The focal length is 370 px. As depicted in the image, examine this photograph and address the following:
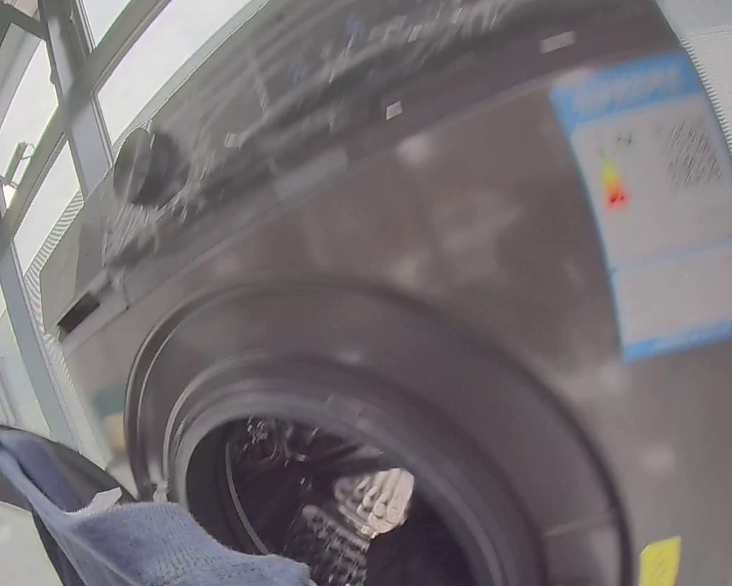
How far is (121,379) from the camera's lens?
0.294 meters

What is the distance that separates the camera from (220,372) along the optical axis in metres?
0.243

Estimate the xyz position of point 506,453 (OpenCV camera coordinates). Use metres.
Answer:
(0.074, 0.076, 0.174)

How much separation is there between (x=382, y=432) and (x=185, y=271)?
0.541ft

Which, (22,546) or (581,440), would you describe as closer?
(581,440)

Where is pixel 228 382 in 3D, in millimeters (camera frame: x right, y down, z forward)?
(-96, 62, 241)

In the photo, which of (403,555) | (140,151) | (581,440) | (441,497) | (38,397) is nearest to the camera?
(581,440)

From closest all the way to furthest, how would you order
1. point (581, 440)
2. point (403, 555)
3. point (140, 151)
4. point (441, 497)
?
point (581, 440) → point (441, 497) → point (140, 151) → point (403, 555)

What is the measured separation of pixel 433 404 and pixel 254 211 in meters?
0.142

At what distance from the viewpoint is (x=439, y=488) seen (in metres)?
0.185

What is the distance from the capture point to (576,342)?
153 mm

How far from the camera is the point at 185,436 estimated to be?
0.860 ft

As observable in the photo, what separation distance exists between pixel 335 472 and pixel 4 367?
3.242 m

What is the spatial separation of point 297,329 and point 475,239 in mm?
108

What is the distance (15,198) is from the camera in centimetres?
163.5

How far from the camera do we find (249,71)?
194 millimetres

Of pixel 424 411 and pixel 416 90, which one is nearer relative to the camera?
pixel 416 90

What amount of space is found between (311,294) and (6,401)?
3.505 meters

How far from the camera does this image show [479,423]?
0.178 m

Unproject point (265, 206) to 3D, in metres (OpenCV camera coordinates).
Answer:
(-0.053, -0.049, 0.199)

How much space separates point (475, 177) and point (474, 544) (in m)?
0.189

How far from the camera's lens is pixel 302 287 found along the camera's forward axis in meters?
0.203
